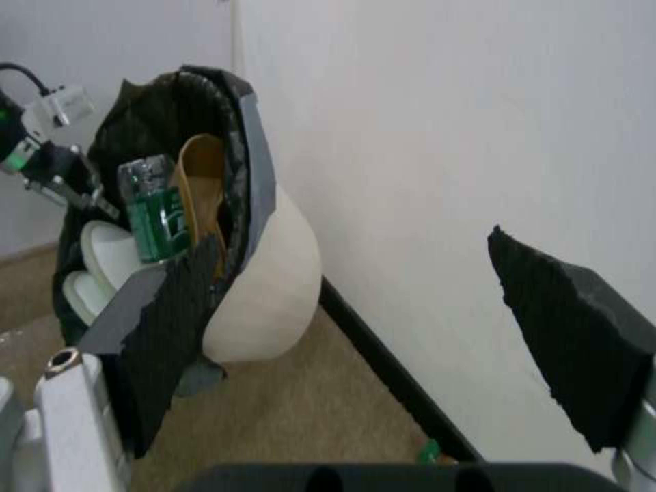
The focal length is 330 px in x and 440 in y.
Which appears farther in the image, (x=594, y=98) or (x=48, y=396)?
(x=594, y=98)

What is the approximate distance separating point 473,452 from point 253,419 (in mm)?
353

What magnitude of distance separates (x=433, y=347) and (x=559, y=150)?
0.270 meters

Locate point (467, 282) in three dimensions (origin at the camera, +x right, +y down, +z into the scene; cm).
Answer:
(18.5, 3.5, 44.2)

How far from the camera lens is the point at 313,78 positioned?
568 millimetres

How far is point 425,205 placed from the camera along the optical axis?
463 mm

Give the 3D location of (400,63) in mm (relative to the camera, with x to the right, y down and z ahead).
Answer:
(96, -181, 440)

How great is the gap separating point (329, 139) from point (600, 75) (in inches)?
14.58

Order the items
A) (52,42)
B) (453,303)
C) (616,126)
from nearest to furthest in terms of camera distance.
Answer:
(616,126), (453,303), (52,42)

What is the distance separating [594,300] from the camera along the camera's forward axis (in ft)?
0.275

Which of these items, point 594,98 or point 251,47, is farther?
point 251,47

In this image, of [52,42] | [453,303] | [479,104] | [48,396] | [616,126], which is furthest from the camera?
[52,42]

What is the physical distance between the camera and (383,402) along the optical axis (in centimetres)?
62.6

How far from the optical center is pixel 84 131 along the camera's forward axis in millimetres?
654

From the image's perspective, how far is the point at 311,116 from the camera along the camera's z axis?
0.593 meters

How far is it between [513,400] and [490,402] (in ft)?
0.111

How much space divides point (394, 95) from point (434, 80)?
0.062 metres

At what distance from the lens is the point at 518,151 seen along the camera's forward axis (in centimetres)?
35.9

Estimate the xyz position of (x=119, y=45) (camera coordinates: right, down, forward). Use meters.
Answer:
(-0.402, -0.291, 0.639)

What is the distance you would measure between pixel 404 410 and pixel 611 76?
1.593 feet

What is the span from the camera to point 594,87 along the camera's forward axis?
30.0 cm

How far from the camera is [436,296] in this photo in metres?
0.484

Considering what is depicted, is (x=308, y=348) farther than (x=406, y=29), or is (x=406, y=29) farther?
(x=308, y=348)
